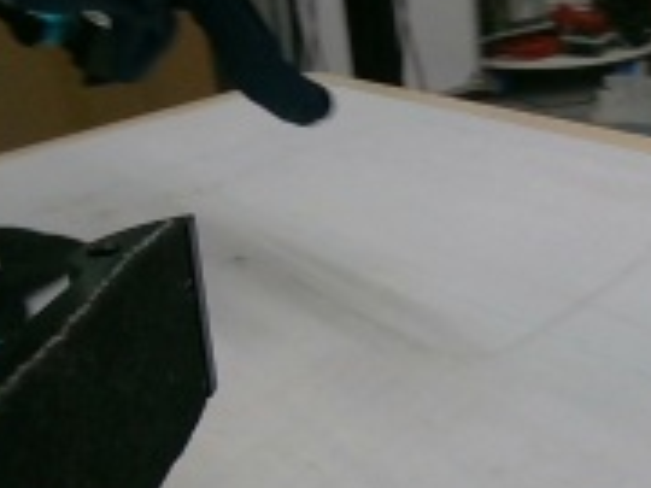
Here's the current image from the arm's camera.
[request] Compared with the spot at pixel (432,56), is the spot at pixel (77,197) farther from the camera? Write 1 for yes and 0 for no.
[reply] 0
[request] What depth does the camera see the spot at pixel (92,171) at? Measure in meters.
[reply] Roughly 0.592m
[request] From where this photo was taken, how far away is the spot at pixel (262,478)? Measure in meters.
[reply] Roughly 0.265m
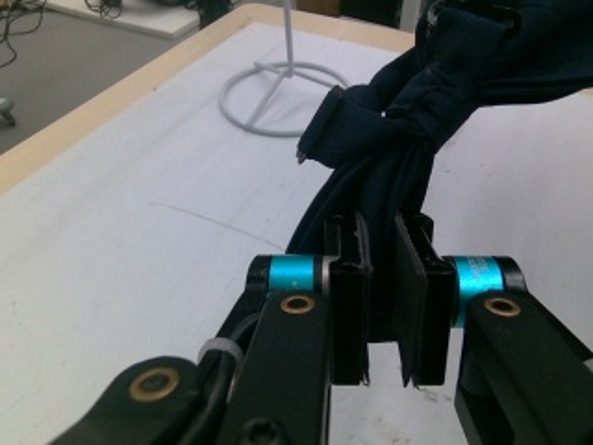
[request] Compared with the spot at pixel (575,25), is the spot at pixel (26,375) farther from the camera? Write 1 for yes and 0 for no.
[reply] 1
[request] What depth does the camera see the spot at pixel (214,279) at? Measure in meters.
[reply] Roughly 0.270m
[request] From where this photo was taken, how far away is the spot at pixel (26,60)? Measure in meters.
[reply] Roughly 1.850m
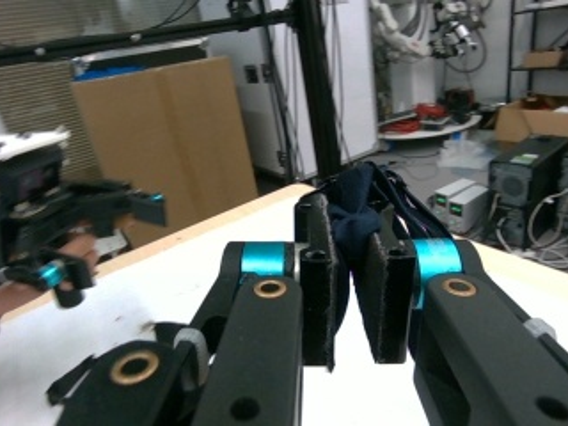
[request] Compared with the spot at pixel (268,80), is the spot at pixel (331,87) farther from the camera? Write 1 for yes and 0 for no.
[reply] 0
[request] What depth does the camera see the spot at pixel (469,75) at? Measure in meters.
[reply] Roughly 3.160m
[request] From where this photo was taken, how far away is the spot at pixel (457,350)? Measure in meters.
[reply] Roughly 0.056m
